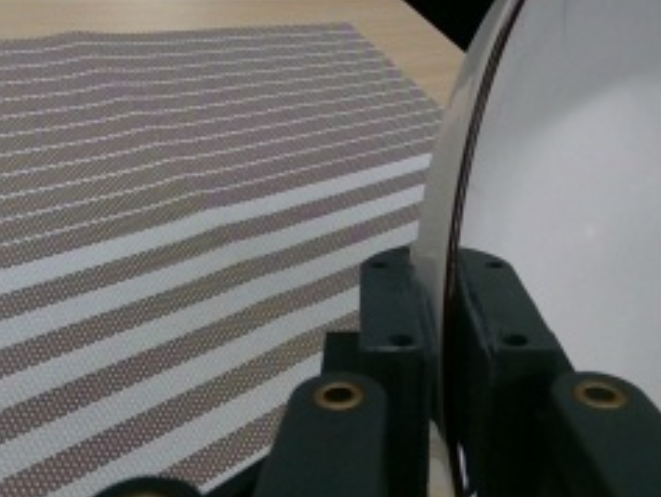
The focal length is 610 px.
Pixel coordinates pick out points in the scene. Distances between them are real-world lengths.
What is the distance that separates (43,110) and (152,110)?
0.053 meters

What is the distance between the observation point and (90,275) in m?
0.259

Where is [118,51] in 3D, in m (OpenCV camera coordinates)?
(-0.124, -0.116, 0.372)

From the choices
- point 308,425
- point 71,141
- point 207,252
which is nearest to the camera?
point 308,425

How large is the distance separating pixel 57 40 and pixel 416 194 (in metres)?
0.225

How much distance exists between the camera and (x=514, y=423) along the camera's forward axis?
0.243 feet

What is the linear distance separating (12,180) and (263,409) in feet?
0.503

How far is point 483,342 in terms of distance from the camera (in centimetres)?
7.7

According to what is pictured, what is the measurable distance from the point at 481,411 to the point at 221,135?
296 mm

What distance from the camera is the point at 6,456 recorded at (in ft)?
0.660

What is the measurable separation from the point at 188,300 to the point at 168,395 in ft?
0.153

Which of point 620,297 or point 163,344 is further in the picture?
point 163,344

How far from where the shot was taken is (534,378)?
7.3 cm

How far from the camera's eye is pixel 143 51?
0.381m

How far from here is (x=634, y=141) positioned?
0.166 meters

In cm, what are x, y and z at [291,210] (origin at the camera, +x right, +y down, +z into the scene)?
(-2.0, -2.0, 32.3)

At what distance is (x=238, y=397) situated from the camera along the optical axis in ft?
0.784

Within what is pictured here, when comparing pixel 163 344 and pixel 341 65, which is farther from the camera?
pixel 341 65

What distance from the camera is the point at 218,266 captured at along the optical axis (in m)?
0.282

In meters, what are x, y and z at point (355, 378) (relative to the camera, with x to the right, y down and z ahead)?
(0.003, 0.016, 0.074)

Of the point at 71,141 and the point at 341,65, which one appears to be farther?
the point at 341,65

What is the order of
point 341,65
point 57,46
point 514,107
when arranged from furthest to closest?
1. point 341,65
2. point 57,46
3. point 514,107

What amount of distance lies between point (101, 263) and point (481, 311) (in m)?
0.215
